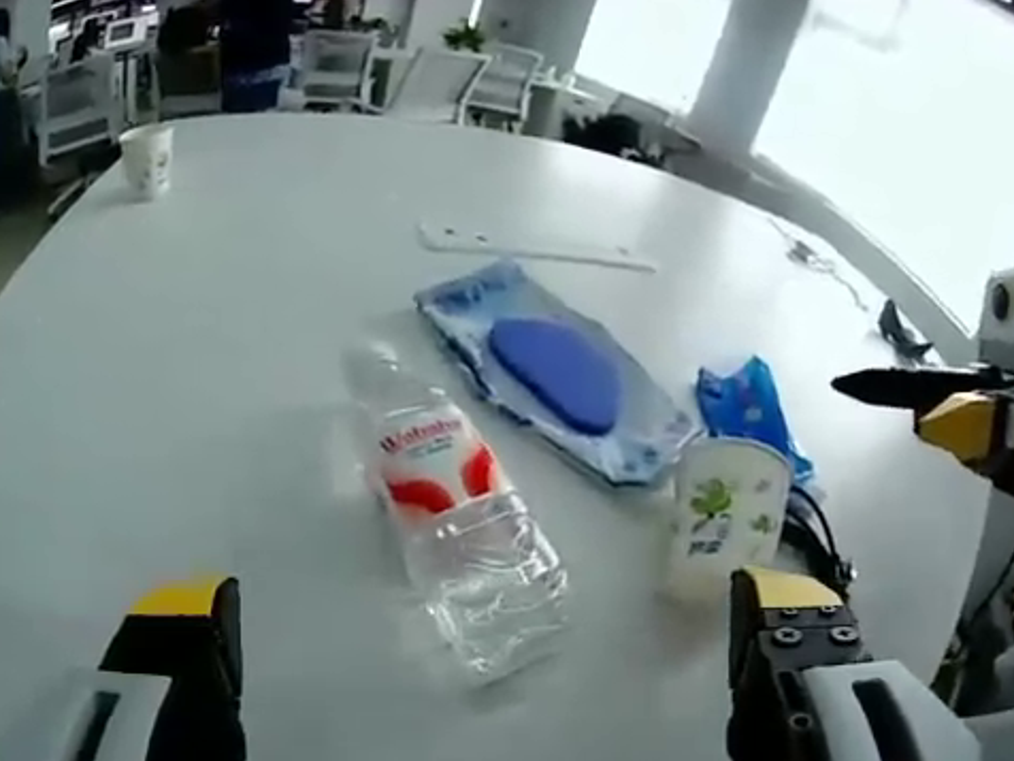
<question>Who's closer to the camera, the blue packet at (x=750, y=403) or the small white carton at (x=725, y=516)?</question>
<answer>The small white carton</answer>
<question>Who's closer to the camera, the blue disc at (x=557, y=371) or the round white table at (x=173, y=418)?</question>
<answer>The round white table</answer>
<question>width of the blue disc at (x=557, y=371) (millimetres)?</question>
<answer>Approx. 109 millimetres</answer>
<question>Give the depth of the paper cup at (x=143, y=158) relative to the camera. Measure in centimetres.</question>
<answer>Approx. 36.1 centimetres</answer>
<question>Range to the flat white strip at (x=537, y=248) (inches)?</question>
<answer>Approx. 18.6 inches</answer>
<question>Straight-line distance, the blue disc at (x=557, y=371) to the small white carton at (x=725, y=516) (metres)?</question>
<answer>Approx. 0.154 metres</answer>
